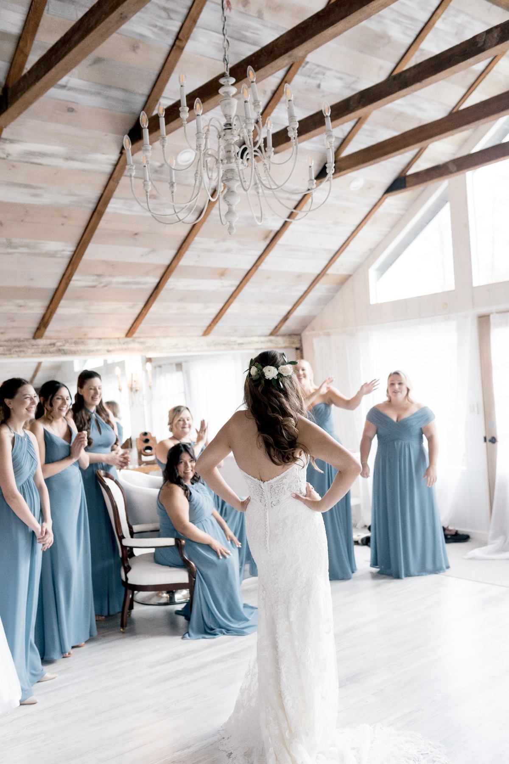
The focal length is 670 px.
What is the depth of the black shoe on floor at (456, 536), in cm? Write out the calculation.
Opposite edges: (444, 537), (469, 535)
True size ~ 23.2 cm
Apparent size = sqrt((469 - 444)**2 + (537 - 535)**2) = 25 px
Depth = focal length * true size / apparent size = 670 * 23.2 / 25 = 621.8 cm
